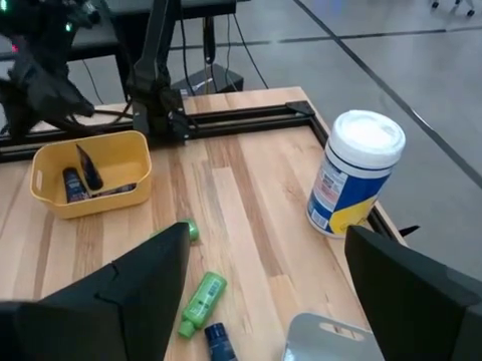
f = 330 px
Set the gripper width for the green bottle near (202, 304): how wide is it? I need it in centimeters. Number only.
3.6
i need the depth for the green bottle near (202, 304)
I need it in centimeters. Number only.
48.3
